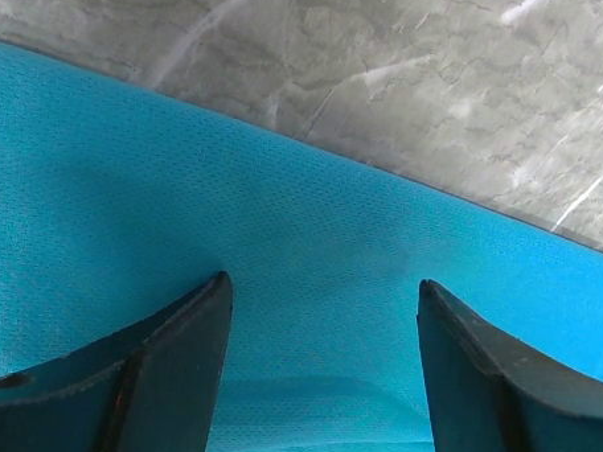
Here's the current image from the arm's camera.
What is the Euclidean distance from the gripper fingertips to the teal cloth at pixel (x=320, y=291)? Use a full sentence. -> From the fingertips, the distance to the teal cloth at pixel (x=320, y=291) comes to 0.6 inches.
